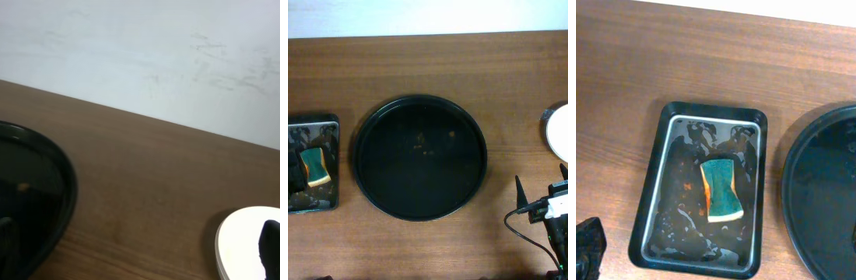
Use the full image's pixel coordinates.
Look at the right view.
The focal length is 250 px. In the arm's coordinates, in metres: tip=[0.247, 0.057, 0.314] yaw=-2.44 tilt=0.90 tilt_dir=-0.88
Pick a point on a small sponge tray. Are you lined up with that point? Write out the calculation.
Small sponge tray: pixel (730, 260)
Spot straight below the gripper: (727, 253)
Gap right in the picture ≈ 0.004 m
Gap up in the picture ≈ -0.010 m
Picture right, in the arm's axes = (cos(yaw), sin(yaw)) = (cos(-2.44), sin(-2.44)) = (-0.764, -0.645)
Picture up, in the arm's axes = (-sin(yaw), cos(yaw)) = (0.645, -0.764)
Move = gap right × picture right + gap up × picture up = 0.004 × (-0.764, -0.645) + (-0.010) × (0.645, -0.764) = (-0.010, 0.005) m
New position = tip + move = (0.247, 0.057) + (-0.010, 0.005) = (0.237, 0.062) m
Length of the move = √((-0.010)² + 0.005²) = 0.011 m
Lined up (within 0.02 m)? 0.011 < 0.02, so yes
